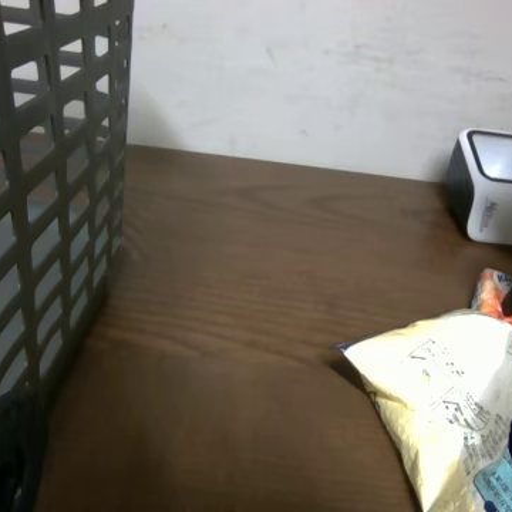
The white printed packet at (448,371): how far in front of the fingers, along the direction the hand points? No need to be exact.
14 centimetres
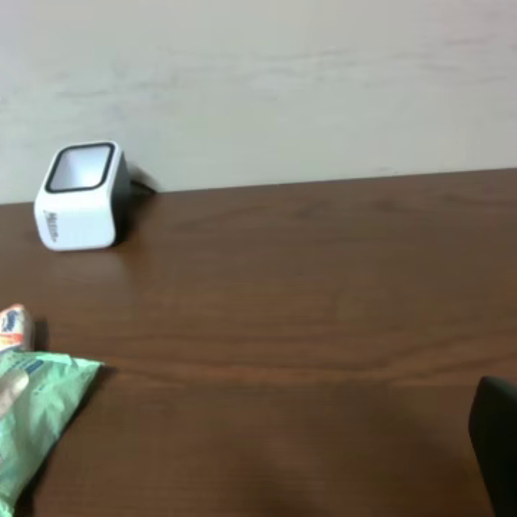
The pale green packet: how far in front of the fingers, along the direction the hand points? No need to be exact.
17 centimetres
